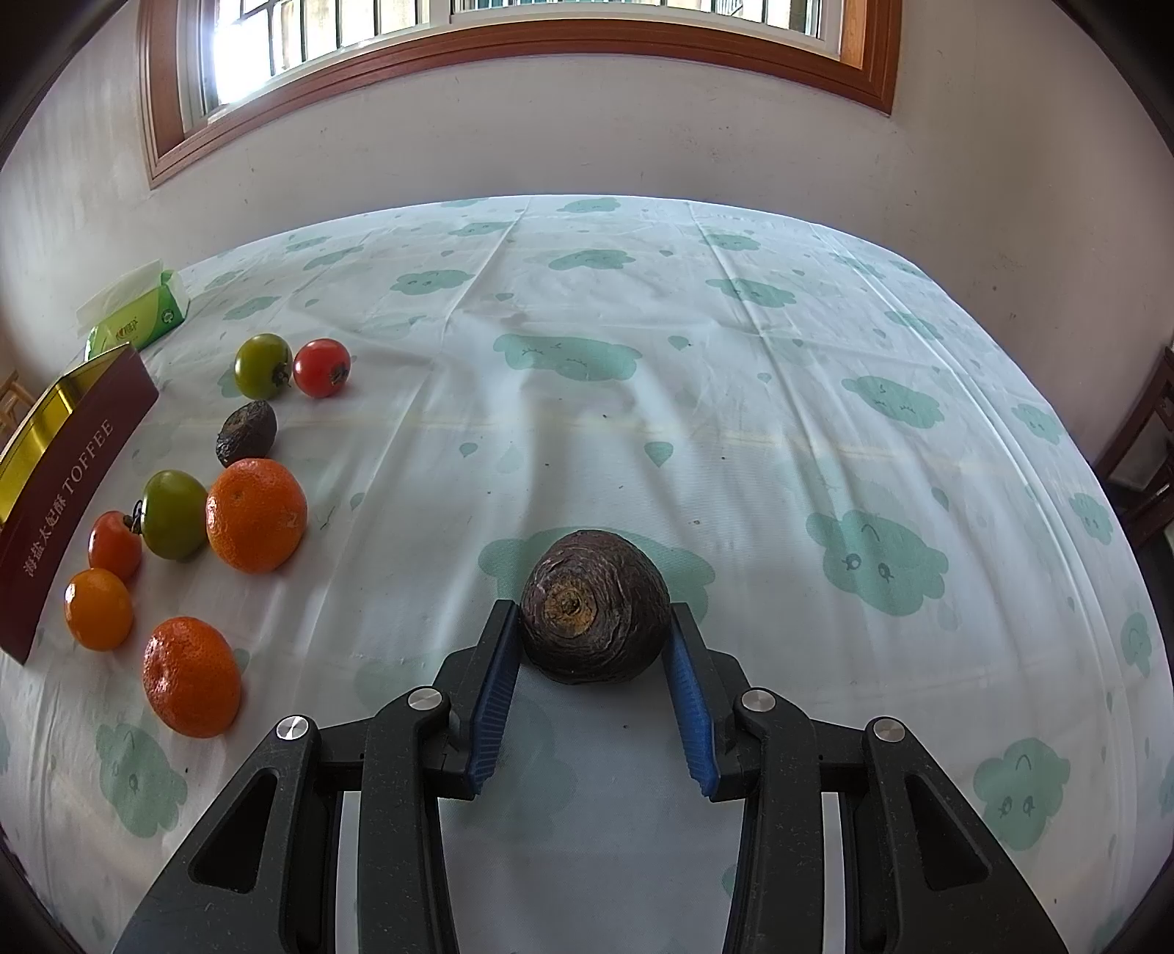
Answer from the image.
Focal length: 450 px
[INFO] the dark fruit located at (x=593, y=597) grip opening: 4 cm
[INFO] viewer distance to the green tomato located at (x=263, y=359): 18 cm
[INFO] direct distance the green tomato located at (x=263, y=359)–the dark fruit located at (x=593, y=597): 21 cm
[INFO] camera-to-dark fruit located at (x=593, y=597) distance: 11 cm
